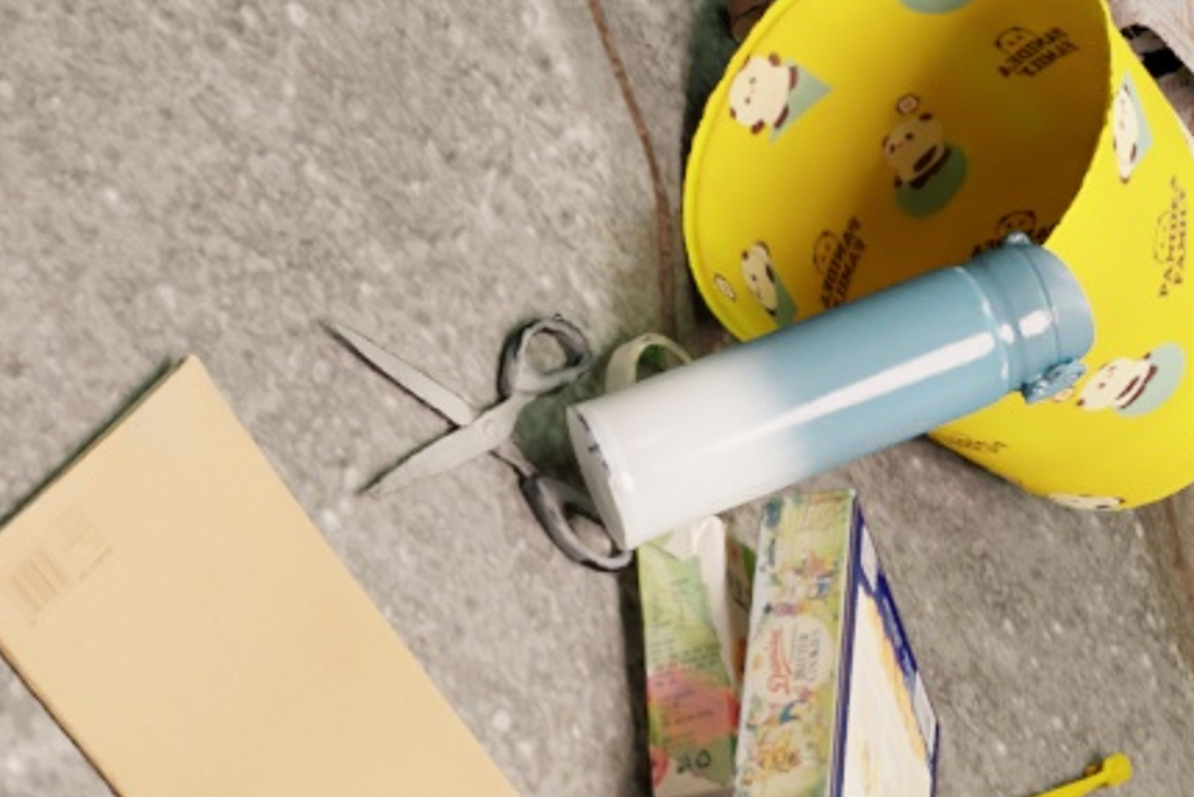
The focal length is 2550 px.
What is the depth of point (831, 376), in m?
1.02
